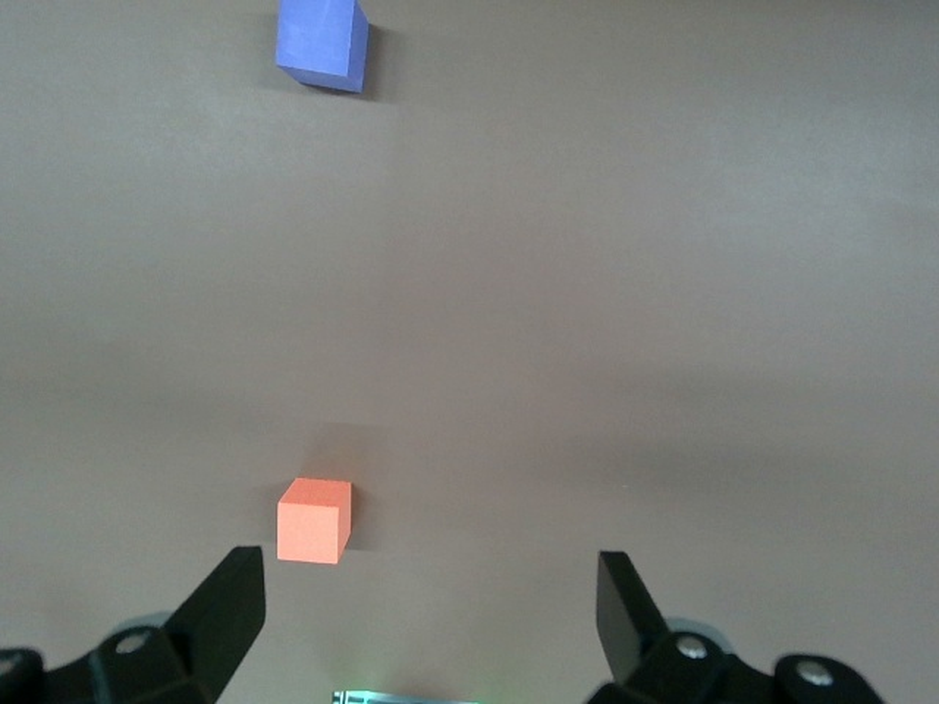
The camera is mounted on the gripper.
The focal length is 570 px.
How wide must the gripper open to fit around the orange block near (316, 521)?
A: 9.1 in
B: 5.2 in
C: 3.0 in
C: 3.0 in

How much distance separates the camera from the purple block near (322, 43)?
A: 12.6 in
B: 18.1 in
B: 18.1 in

